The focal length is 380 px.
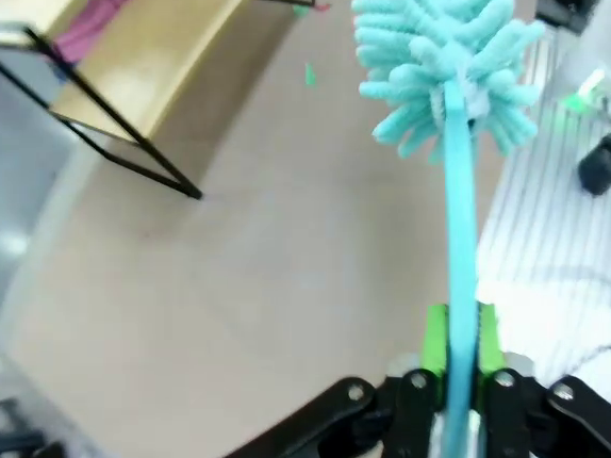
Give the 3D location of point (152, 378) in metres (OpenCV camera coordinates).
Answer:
(-0.209, 0.204, 0.470)

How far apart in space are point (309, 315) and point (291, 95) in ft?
1.11

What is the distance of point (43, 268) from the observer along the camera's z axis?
1.759 ft

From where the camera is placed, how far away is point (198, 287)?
505mm

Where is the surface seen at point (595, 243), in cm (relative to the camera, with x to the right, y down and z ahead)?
(46.7, 2.0, 49.6)

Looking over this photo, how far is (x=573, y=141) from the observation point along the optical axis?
562 mm

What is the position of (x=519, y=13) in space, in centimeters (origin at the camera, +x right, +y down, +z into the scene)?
(45.9, -46.4, 64.4)

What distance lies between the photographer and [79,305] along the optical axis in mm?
512

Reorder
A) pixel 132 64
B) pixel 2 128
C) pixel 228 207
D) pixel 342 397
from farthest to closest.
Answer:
pixel 2 128
pixel 228 207
pixel 132 64
pixel 342 397

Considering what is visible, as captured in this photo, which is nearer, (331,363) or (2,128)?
(331,363)

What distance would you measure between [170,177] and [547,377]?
0.63 meters

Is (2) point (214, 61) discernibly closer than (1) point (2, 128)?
Yes

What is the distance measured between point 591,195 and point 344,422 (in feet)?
2.11

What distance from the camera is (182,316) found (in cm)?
49.3

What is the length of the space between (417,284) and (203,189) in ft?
1.08

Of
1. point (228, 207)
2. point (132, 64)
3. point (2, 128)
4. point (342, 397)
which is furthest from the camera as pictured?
point (2, 128)

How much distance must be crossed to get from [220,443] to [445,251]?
1.272 ft

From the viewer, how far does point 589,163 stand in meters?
0.51

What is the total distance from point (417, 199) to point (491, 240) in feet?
0.46

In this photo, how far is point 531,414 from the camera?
3.24 inches

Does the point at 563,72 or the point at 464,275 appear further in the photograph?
the point at 563,72

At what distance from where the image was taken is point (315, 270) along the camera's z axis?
0.50 m

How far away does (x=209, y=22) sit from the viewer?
42.3 cm
